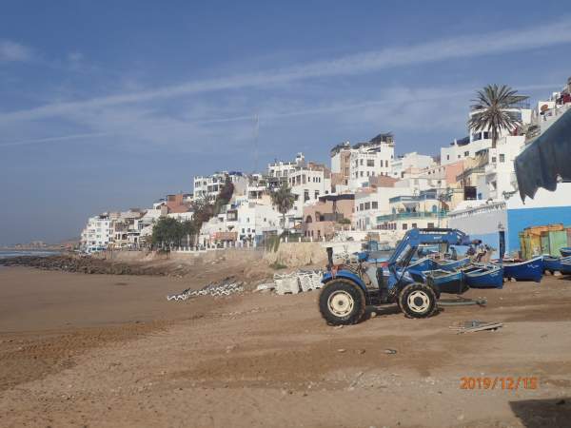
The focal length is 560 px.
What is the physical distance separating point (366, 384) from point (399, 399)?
3.23 feet

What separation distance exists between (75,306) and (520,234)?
2272cm

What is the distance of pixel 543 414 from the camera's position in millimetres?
6688

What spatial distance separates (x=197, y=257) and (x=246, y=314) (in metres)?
57.8

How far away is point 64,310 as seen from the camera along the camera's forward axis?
26.9 meters

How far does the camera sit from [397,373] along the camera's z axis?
9.28 meters

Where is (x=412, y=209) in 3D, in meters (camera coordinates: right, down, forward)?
(12.80, -0.43, 56.22)

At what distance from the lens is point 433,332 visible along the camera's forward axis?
481 inches

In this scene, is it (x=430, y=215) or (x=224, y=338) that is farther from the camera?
(x=430, y=215)

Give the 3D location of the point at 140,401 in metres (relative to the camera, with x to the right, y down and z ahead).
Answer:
(-2.25, 2.92, 8.66)

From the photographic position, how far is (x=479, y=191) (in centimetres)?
4812

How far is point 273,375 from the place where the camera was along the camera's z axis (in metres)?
9.80

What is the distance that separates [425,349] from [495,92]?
46309 mm

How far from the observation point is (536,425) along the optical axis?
6.36m

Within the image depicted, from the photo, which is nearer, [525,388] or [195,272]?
[525,388]

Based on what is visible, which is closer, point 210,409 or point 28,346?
point 210,409

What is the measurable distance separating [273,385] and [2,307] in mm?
24602

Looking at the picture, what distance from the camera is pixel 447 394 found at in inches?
311

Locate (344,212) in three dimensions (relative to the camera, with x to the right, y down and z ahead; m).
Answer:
(7.25, -0.18, 69.12)

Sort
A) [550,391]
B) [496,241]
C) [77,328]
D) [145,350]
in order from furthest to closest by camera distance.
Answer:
1. [496,241]
2. [77,328]
3. [145,350]
4. [550,391]

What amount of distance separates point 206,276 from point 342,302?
1679 inches

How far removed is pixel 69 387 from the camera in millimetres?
10086

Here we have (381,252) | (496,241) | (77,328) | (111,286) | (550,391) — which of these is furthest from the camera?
(111,286)
